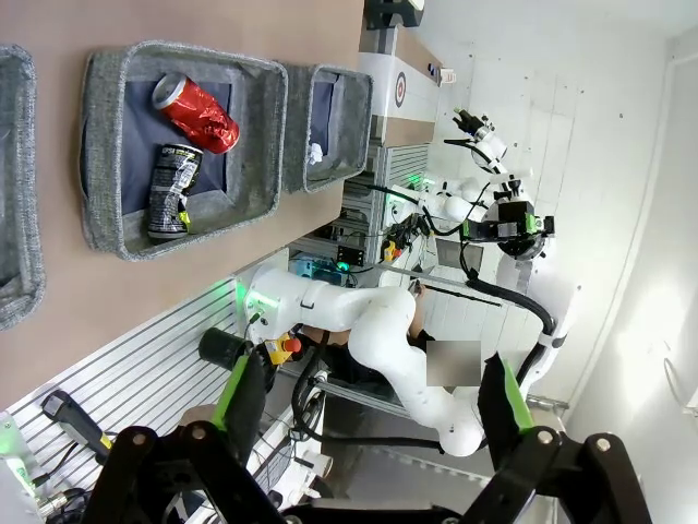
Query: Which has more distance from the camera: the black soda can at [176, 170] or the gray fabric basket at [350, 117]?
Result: The gray fabric basket
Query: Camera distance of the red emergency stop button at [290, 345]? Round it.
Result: Around 107 centimetres
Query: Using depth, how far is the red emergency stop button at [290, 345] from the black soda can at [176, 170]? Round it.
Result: Around 73 centimetres
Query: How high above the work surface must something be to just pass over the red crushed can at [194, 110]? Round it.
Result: Around 6 centimetres
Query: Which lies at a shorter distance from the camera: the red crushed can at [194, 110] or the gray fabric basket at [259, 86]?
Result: The red crushed can
